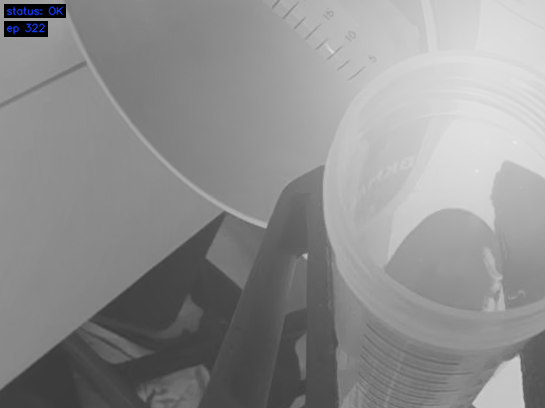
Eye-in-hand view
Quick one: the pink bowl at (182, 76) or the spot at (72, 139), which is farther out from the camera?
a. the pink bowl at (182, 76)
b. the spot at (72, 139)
b.
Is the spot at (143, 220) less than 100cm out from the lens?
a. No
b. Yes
b.
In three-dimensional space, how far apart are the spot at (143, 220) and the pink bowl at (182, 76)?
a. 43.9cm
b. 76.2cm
a.
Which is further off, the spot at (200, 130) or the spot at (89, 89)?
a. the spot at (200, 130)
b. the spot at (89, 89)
b.
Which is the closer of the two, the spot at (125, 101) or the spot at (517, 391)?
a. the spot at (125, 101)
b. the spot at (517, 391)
a.
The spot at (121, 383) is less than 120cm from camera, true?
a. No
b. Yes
b.
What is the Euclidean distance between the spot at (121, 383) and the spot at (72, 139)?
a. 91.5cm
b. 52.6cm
b.
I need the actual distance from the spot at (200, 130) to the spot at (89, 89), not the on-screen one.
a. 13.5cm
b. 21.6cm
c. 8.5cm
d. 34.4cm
b.
